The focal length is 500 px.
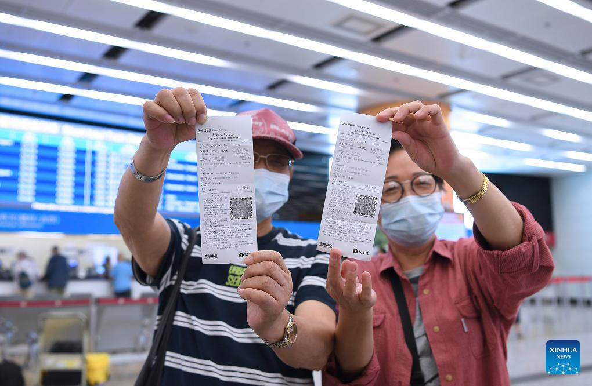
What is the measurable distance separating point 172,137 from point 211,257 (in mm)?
350

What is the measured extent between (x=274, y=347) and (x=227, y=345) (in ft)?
0.68

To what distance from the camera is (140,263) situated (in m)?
1.51

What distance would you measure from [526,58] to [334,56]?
2.88 metres

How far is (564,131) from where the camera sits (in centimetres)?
1175

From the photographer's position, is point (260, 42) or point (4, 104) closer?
point (260, 42)

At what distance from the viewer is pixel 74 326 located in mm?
4836

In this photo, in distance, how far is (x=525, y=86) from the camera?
877 cm

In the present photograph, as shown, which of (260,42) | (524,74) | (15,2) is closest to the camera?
(15,2)

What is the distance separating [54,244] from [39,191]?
3689 millimetres

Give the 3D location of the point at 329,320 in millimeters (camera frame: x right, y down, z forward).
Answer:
(95, 363, 1427)

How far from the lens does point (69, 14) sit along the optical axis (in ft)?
19.7

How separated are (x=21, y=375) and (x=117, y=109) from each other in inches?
253

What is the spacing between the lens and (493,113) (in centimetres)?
1023

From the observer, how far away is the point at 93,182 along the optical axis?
9148mm

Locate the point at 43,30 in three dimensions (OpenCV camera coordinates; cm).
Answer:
(-319, -205, 632)

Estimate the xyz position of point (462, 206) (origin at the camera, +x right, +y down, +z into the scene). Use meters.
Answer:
(0.48, 0.04, 1.44)

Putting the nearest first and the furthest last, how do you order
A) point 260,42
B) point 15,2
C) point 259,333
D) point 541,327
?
point 259,333
point 15,2
point 260,42
point 541,327

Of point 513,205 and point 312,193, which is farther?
point 312,193

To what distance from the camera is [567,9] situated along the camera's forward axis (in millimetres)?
5957

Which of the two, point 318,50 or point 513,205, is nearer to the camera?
point 513,205

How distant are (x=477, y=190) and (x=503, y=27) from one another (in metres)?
5.97

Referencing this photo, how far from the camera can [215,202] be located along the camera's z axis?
3.87 feet
